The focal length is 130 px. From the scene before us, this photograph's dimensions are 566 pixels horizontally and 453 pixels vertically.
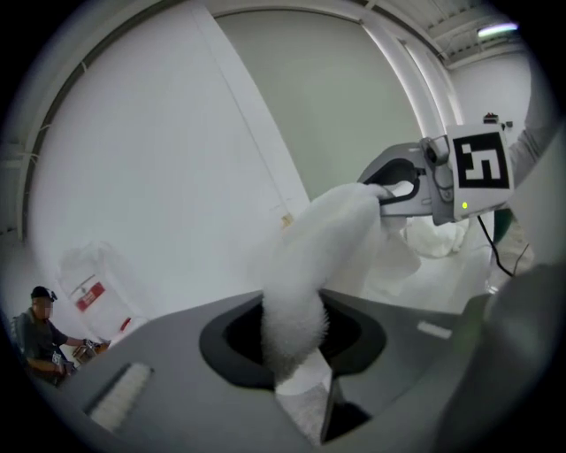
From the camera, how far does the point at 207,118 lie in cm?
34.4

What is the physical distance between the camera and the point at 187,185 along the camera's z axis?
0.381 metres

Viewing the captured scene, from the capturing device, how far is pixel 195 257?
0.439 metres

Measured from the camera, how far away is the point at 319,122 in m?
0.548

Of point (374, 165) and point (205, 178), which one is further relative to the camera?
point (205, 178)

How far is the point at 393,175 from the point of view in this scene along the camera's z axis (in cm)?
16.0

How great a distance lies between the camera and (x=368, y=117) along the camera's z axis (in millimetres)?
604

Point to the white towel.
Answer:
(326, 233)

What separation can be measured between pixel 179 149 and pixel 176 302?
2.084 feet

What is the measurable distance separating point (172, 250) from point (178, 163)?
323 mm

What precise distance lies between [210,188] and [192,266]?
0.312m

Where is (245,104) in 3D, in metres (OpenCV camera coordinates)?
(-0.143, -0.432, 0.364)

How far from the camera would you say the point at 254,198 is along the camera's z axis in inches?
17.44

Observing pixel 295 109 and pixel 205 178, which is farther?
pixel 295 109

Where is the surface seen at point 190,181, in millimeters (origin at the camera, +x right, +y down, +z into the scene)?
(-321, -149, 381)

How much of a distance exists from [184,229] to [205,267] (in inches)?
6.50

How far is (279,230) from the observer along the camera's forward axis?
0.485 metres

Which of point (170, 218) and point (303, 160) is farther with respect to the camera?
point (303, 160)
